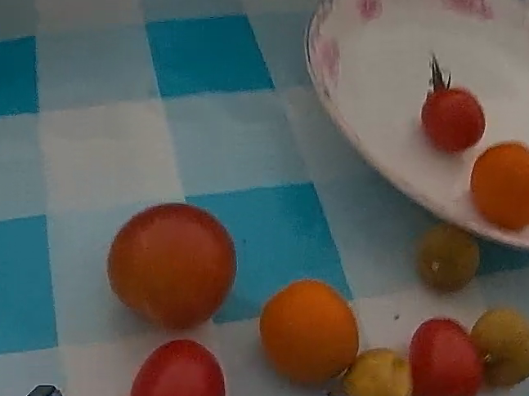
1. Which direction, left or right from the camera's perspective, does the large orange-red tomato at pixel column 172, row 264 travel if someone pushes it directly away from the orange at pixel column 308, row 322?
left
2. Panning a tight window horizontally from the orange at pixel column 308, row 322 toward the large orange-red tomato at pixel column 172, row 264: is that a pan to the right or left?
left
